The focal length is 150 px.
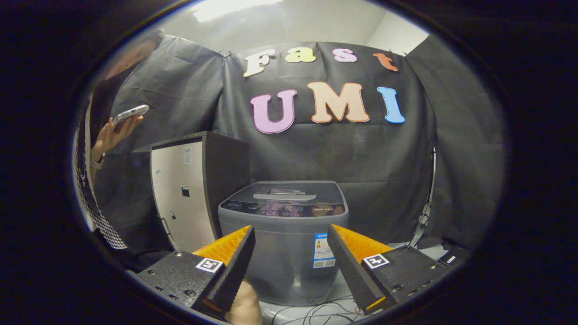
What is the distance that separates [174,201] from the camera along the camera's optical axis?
39.6 centimetres

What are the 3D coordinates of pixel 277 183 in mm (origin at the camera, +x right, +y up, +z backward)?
(-65, -82, -680)

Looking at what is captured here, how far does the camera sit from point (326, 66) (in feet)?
2.544

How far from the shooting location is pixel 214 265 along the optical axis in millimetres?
61

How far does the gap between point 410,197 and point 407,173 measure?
188 mm

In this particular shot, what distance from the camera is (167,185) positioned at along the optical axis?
1.298 ft

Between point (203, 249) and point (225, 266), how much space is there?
31 millimetres

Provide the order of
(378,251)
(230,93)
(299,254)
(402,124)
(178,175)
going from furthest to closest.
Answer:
(230,93), (402,124), (178,175), (299,254), (378,251)

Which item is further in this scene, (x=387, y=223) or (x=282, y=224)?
(x=387, y=223)

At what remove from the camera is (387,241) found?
737 millimetres

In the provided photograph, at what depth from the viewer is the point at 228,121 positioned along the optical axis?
35.33 inches

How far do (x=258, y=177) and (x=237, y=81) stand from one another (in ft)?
2.798

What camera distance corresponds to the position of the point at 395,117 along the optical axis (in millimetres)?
709

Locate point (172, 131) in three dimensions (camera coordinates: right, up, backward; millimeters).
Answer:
(-666, 239, -598)

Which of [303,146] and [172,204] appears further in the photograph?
[303,146]

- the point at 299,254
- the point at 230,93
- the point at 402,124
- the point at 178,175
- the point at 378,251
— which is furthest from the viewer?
the point at 230,93

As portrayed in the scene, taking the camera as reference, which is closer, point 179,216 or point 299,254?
point 299,254

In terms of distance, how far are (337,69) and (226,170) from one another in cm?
100.1

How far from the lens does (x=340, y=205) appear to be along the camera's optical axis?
1.218ft

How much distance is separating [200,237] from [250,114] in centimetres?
83.7

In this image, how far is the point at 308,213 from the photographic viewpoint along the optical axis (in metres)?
0.343

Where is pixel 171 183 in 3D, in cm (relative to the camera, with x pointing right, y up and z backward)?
(-42.4, -6.3, -39.3)

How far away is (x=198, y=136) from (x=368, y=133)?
0.815 meters
